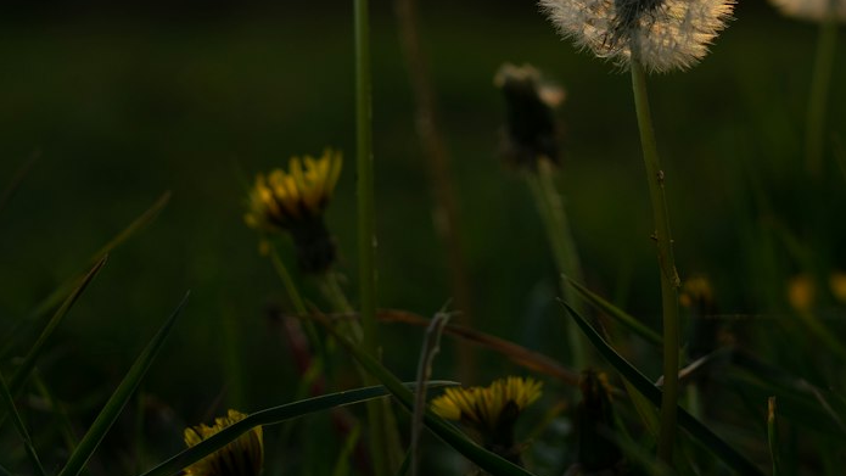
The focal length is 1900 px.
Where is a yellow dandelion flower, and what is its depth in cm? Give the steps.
Position in the image: (298, 207)
Edges: (296, 158), (302, 269)
Size in pixels = sqrt((302 - 296)^2 + (269 - 158)^2) = 111 px
Physical size ≈ 2.7 cm
Distance = focal length * physical size / size in pixels = 1900 * 2.7 / 111 = 46.2 cm
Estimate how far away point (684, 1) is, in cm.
41.0
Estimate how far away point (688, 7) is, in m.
0.41
